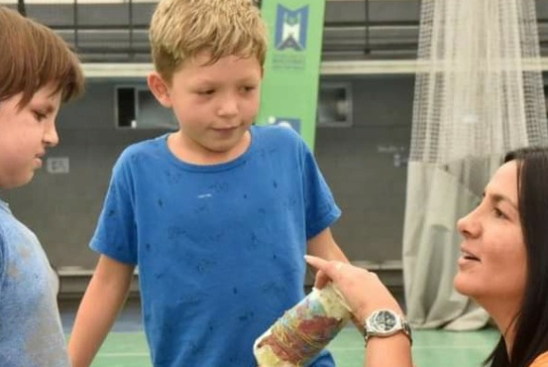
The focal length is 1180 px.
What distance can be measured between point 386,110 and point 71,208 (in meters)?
4.55

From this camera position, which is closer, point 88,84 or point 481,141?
point 481,141

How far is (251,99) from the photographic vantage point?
2.42 m

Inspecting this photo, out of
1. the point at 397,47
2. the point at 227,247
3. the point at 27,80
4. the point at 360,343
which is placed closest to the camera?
the point at 27,80

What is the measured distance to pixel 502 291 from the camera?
2.00 m

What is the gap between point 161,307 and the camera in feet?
8.06

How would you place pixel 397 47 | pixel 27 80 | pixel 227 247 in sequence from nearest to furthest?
pixel 27 80
pixel 227 247
pixel 397 47

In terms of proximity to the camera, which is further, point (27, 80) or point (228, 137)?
point (228, 137)

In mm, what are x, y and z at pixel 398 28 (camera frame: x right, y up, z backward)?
(1605, 1992, -15218)

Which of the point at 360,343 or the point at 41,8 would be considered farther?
the point at 41,8

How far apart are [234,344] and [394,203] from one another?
14.0 m

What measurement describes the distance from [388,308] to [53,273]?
58cm

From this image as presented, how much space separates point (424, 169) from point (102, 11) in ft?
19.8

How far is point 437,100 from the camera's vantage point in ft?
36.4

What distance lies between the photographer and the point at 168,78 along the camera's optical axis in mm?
2459

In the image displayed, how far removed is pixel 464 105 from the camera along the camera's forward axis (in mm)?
10887

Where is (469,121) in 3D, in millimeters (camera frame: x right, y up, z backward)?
(1795, 569, -10859)

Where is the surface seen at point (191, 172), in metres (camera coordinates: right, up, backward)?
(-0.17, 0.02, -2.45)

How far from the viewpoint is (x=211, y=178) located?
2.44 meters

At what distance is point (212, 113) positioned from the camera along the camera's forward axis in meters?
2.38

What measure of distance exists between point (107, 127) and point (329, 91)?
3.10 meters

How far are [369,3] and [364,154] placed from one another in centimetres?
211

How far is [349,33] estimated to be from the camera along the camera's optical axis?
15.1m
